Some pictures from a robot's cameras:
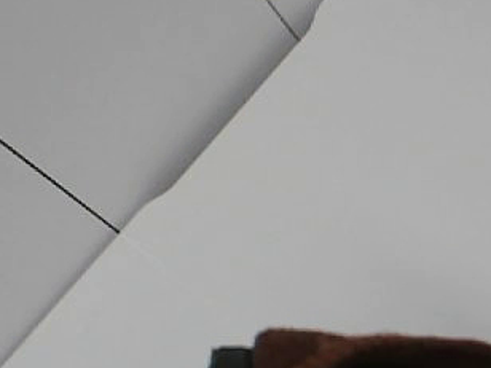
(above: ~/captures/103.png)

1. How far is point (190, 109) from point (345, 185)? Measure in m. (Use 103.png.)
about 0.285m
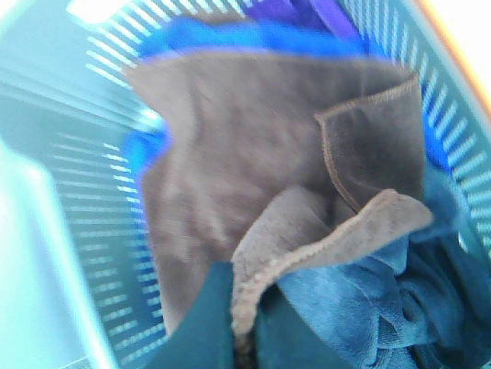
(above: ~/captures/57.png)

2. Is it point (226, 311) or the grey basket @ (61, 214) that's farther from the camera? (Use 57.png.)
the grey basket @ (61, 214)
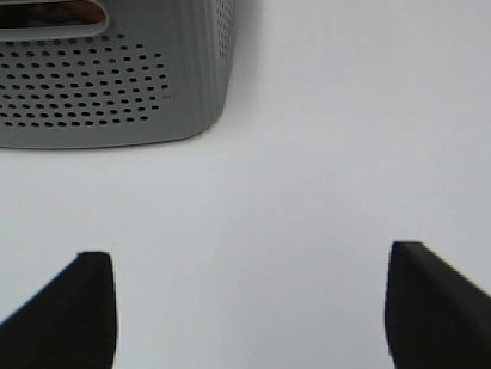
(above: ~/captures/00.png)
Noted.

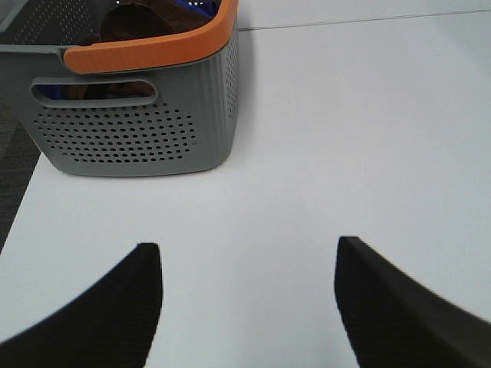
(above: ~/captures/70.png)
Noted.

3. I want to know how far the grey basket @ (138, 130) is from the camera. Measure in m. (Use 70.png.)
about 0.408m
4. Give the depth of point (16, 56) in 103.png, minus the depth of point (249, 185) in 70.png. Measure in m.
0.478m
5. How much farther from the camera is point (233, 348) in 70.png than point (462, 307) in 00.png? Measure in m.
0.247m
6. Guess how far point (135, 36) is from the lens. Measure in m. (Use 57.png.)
about 0.362m
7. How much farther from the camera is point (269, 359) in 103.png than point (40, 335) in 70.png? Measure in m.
0.039m
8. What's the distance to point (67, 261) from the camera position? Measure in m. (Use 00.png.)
about 0.418m
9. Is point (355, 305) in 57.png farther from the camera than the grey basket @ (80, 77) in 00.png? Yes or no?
no
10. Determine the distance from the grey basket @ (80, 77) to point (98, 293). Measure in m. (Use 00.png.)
about 0.320m
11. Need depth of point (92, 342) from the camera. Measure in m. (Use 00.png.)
about 0.107m
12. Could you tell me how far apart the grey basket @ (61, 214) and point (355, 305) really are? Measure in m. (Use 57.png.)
about 0.219m
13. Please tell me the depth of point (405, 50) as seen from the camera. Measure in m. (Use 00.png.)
about 0.527m
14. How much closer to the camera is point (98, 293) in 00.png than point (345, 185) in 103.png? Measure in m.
0.824m
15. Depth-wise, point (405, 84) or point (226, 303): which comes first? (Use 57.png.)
point (226, 303)
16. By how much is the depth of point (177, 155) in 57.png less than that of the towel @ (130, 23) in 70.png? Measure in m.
0.108m
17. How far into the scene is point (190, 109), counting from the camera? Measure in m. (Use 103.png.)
about 1.110m
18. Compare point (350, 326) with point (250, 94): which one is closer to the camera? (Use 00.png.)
point (350, 326)
